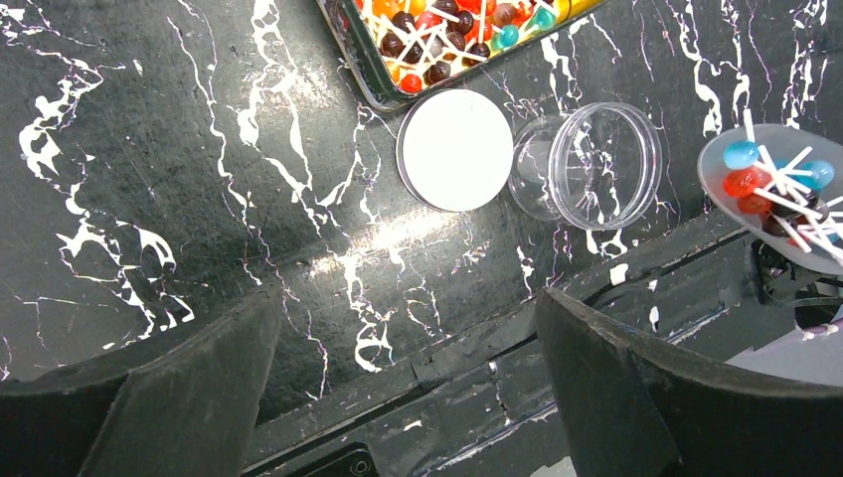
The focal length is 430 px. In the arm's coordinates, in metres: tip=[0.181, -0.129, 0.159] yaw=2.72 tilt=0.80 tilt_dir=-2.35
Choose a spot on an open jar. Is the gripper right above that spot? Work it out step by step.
Open jar: pixel (595, 164)
Going straight down, the gripper lands at: (335, 240)
Offset right in the image ≈ 0.208 m
Offset up in the image ≈ 0.053 m
Image right, in the arm's axes = (cos(yaw), sin(yaw)) = (cos(2.72), sin(2.72)) = (-0.912, 0.409)
Image up, in the arm's axes = (-sin(yaw), cos(yaw)) = (-0.409, -0.912)
Move = offset right * image right + offset up * image up = 0.208 * (-0.912, 0.409) + 0.053 * (-0.409, -0.912) = (-0.211, 0.037) m
Target = tip + move = (0.181, -0.129) + (-0.211, 0.037) = (-0.030, -0.092) m
Length of the move = sqrt((-0.211)^2 + 0.037^2) = 0.214 m
Lined up (within 0.02 m)? 0.214 >= 0.02, so no
